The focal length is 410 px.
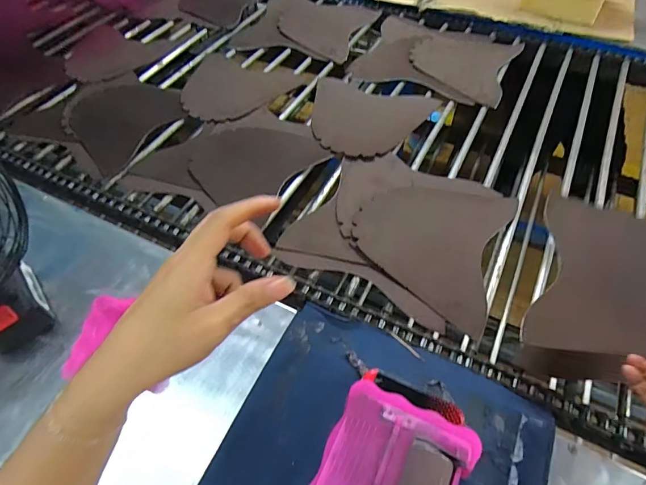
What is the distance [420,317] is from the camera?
0.535 m

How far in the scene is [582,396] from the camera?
471 millimetres

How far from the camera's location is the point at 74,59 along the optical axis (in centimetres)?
90.7

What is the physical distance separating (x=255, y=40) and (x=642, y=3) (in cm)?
96.6

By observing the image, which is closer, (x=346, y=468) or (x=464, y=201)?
(x=346, y=468)

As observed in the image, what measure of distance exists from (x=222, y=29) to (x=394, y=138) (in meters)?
0.546

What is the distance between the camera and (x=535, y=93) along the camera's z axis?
82.5cm

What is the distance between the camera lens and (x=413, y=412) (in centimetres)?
32.6

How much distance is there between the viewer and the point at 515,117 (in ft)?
2.561

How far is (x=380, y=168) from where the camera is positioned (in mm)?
693

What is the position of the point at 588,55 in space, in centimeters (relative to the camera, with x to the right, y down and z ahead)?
(57.7, -40.5, 88.9)

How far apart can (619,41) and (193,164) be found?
95.4cm

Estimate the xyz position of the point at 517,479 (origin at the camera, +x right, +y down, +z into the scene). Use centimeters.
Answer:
(19.4, 23.5, 40.8)

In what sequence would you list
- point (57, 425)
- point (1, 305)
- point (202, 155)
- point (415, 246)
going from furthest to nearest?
1. point (202, 155)
2. point (415, 246)
3. point (1, 305)
4. point (57, 425)

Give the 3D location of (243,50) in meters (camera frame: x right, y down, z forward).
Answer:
(-0.180, -0.436, 0.932)

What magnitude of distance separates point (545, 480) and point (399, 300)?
0.245m

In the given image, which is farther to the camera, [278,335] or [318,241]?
[318,241]

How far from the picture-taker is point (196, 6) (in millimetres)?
1056

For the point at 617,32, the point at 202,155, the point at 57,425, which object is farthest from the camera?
the point at 617,32

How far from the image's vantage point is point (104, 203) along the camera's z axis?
2.210 ft

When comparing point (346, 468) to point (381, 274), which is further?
point (381, 274)

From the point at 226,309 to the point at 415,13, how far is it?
1.015 metres

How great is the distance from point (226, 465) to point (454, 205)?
1.535 ft
